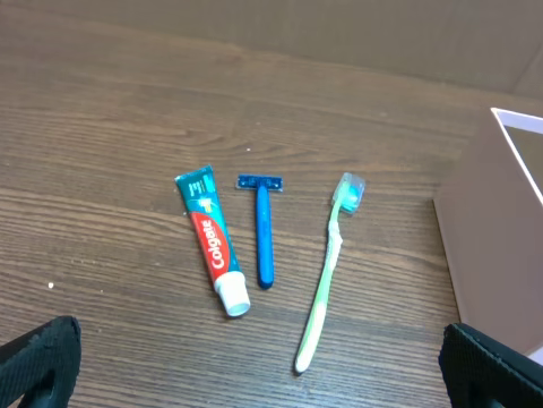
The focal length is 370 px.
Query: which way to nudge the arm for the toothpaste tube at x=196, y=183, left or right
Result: Left
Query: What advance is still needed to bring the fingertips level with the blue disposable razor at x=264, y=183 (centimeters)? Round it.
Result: 24 cm
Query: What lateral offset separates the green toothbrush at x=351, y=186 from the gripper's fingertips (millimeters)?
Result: 82 mm right
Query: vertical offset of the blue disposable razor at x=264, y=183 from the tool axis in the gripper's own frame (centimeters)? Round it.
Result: 6 cm down
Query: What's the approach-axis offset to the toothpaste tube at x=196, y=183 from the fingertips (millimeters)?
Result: 223 mm
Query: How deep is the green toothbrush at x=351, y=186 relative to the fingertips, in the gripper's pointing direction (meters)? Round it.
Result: 0.25 m
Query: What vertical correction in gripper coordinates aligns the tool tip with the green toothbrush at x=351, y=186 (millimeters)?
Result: 64 mm down
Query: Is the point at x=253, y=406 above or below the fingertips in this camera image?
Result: Below
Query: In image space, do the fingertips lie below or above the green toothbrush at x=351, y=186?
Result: Below
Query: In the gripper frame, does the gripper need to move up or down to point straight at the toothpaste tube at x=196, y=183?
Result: Down
